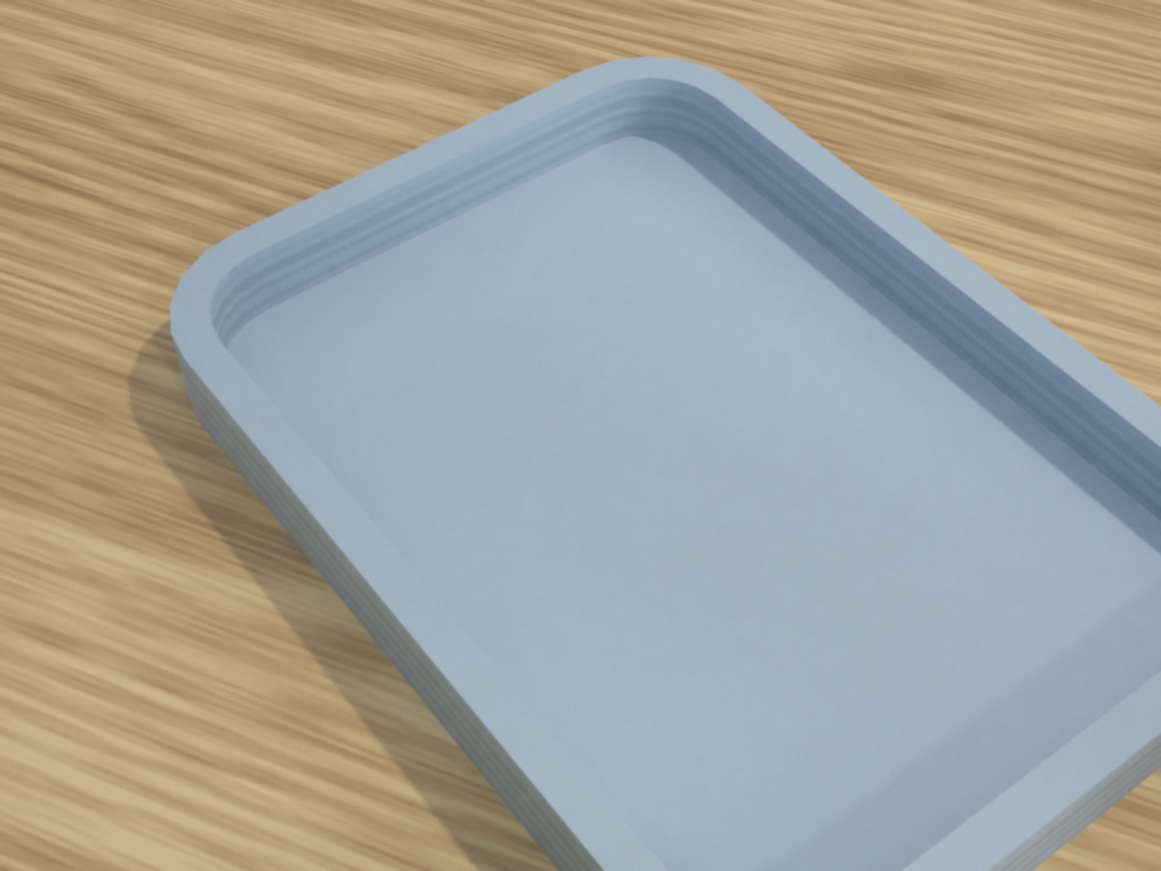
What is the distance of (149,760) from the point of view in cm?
27.2

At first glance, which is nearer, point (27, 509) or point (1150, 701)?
point (1150, 701)

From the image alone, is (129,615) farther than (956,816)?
Yes

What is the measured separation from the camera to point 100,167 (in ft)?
1.203

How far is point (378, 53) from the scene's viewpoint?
15.48 inches

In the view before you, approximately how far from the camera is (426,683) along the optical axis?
0.894 feet

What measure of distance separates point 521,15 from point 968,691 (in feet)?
0.674

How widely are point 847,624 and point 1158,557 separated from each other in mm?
58

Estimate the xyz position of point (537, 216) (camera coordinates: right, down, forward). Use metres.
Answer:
(-0.009, -0.046, 0.352)

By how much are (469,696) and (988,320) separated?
0.409 ft

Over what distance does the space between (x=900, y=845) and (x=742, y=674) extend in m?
0.038

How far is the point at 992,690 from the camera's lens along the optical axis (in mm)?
278

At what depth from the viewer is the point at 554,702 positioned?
0.905 ft

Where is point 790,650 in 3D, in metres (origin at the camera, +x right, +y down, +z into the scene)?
(0.035, 0.036, 0.282)

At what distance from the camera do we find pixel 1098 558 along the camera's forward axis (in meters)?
0.295

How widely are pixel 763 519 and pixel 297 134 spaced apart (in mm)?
146

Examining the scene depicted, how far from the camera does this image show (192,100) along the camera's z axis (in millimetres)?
382

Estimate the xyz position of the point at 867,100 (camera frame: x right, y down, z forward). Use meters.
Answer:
(0.065, -0.076, 0.382)

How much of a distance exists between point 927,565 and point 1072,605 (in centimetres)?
2.5

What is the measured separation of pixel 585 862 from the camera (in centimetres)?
24.6
